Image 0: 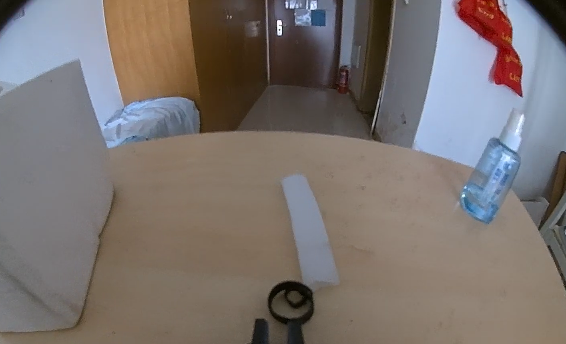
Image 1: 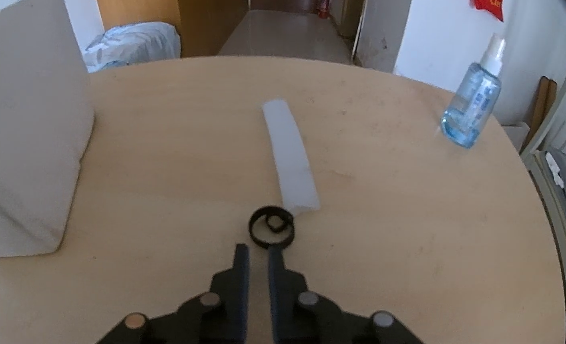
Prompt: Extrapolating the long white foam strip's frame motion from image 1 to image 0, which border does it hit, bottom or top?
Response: Bottom

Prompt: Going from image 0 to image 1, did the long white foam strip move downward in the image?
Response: No

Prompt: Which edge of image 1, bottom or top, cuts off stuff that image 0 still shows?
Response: Top

